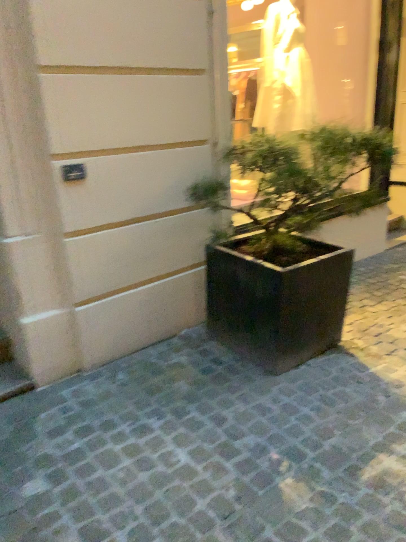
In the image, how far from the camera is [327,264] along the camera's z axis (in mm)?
2467

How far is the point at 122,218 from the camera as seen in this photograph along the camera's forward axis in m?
2.44

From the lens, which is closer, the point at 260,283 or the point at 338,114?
the point at 260,283

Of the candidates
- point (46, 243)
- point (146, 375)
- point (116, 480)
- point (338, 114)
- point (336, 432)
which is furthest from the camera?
point (338, 114)

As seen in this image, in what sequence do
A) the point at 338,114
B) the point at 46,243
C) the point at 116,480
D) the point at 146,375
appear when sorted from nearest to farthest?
the point at 116,480, the point at 46,243, the point at 146,375, the point at 338,114

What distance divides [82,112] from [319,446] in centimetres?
185

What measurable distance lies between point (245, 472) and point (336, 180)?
1391 millimetres

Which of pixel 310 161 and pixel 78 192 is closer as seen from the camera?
pixel 78 192

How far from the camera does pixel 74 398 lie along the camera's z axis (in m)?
2.23

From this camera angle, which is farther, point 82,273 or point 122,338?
point 122,338

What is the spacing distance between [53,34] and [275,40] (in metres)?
2.26

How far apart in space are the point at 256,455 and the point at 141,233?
4.29ft

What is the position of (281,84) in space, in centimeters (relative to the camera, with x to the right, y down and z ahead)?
(66, -150, 376)

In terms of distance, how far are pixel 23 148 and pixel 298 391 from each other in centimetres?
176

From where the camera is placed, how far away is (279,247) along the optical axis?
2.42 meters

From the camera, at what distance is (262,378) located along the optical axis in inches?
93.5

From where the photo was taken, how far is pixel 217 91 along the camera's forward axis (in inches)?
106

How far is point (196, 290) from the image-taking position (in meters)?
2.86

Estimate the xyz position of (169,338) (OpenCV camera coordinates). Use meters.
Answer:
(-0.20, 0.45, 2.78)

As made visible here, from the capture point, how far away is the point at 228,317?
8.52ft

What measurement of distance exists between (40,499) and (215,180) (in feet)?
6.36

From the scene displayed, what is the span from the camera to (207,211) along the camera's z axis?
2814 mm

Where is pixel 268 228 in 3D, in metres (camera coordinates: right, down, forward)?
(0.36, -0.19, 2.41)
